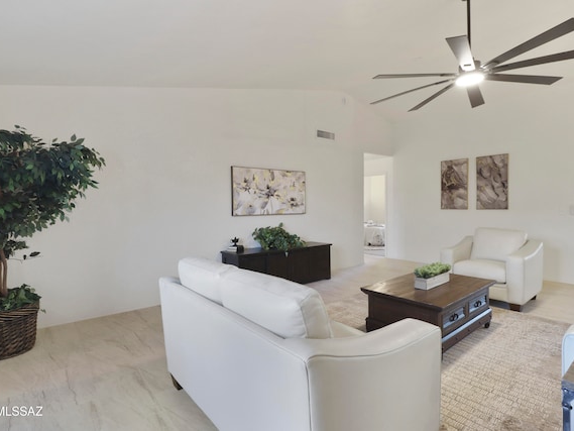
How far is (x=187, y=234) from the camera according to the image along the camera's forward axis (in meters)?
4.19

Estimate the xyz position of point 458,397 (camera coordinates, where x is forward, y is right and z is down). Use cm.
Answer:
(208, 109, 116)

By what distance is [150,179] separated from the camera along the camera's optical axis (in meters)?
3.87

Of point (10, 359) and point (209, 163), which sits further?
point (209, 163)

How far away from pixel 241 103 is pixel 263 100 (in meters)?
0.40

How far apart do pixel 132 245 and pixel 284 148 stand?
269 centimetres

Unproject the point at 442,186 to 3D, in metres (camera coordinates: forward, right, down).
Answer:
(6.12, 2.92, -0.55)

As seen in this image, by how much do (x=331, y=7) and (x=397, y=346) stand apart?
244 cm

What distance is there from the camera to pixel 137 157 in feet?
12.4

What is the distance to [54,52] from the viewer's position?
2479mm

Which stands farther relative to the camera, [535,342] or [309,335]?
[535,342]

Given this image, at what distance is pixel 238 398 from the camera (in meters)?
1.41

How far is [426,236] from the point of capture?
6.42m

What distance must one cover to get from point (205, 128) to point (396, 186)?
434 centimetres

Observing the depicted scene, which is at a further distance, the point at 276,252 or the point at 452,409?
the point at 276,252

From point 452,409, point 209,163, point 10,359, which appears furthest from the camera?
point 209,163

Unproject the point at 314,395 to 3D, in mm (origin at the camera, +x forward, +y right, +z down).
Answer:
(1041, 87, 583)

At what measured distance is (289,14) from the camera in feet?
8.18

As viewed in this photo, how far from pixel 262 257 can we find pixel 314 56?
2.57m

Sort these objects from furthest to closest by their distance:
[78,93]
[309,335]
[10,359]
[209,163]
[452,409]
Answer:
[209,163]
[78,93]
[10,359]
[452,409]
[309,335]

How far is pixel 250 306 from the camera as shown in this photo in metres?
1.43

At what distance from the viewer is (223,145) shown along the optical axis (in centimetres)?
446

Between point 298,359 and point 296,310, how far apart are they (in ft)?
0.70
